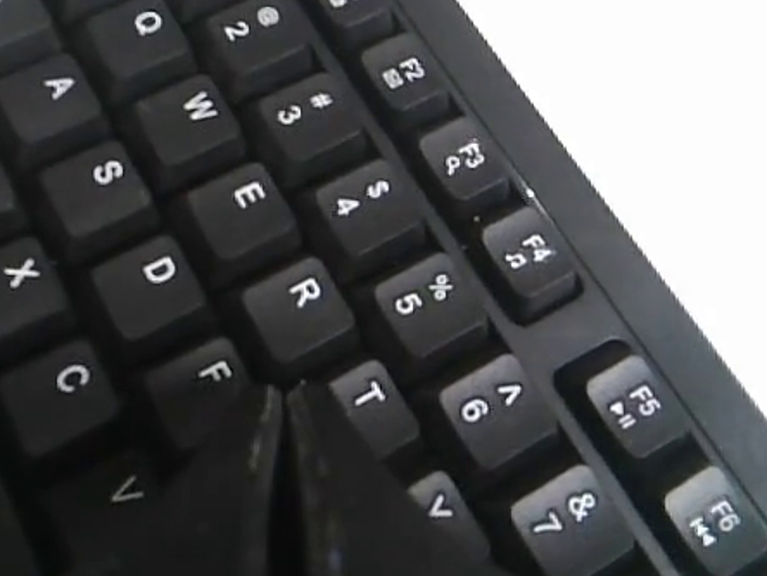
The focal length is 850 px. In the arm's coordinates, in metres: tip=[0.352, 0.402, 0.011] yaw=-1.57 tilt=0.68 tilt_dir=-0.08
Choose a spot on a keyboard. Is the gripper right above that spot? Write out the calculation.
Keyboard: pixel (87, 156)
Going straight down, the gripper lands at: (280, 492)
Offset right in the image ≈ -0.032 m
Offset up in the image ≈ 0.053 m
Image right, in the arm's axes = (cos(yaw), sin(yaw)) = (cos(-1.57), sin(-1.57)) = (0.001, -1.000)
Image up, in the arm's axes = (-sin(yaw), cos(yaw)) = (1.000, 0.001)
Move = offset right × image right + offset up × image up = -0.032 × (0.001, -1.000) + 0.053 × (1.000, 0.001) = (0.053, 0.032) m
New position = tip + move = (0.352, 0.402) + (0.053, 0.032) = (0.405, 0.434) m
Length of the move = √(0.053² + 0.032²) = 0.062 m
Lined up (within 0.02 m)? 0.062 ≥ 0.02, so no
